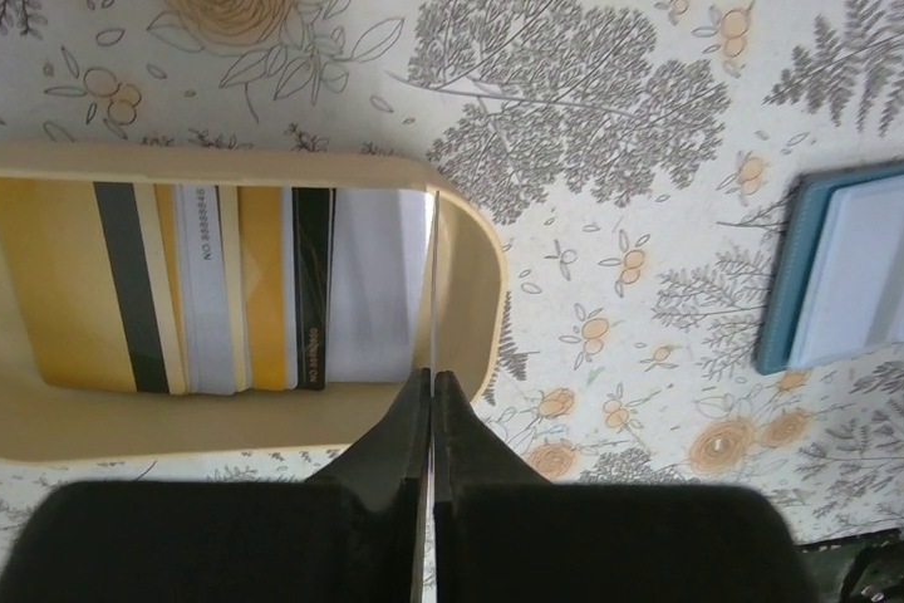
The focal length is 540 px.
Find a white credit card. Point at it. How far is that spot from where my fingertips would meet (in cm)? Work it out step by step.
Where the fingertips would meet: at (434, 375), depth ~ 14.9 cm
White credit card: at (205, 295), depth ~ 19.2 cm
Forward = object depth - fingertip depth = 19.2 - 14.9 = 4.3 cm
Right of the fingertips ~ -8.3 cm
Down from the fingertips ~ -2.3 cm
Distance = sqrt(forward**2 + right**2 + down**2) = sqrt(4.3**2 + (-8.3)**2 + (-2.3)**2) = 9.6 cm
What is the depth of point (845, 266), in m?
0.249
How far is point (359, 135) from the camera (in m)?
0.191
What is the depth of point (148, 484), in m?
0.033
